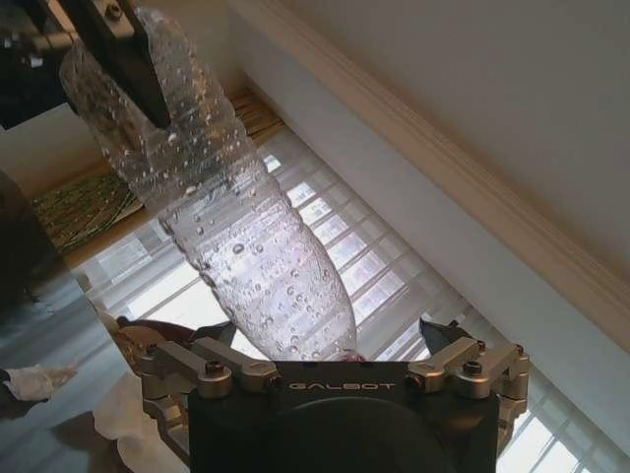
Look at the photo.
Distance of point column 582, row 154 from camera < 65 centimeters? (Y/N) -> N
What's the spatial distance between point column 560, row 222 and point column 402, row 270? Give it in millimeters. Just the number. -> 1113
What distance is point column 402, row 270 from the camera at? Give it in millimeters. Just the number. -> 2741
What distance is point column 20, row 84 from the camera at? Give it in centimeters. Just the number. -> 194.4
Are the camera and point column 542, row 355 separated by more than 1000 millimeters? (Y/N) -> Y
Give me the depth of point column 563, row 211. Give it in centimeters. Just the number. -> 177.0
